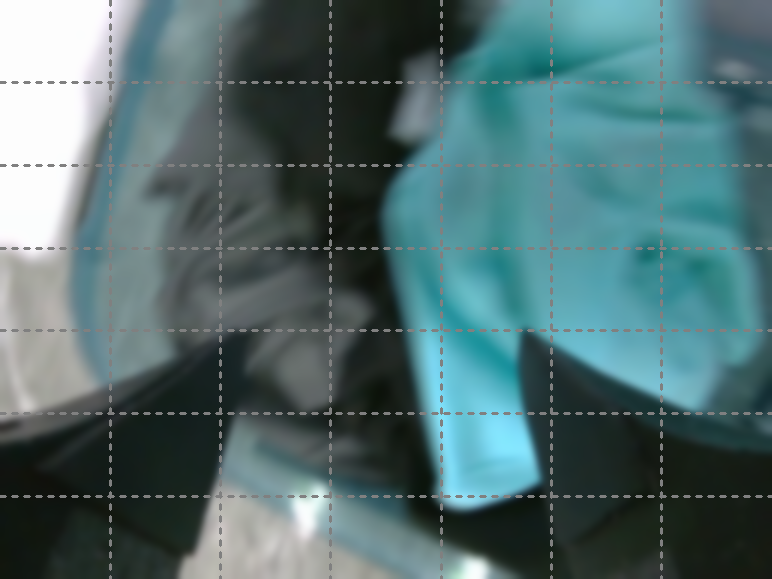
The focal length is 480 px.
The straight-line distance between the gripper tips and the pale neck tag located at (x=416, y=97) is 10.2 centimetres.
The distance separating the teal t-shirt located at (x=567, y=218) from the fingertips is 10.2 centimetres.
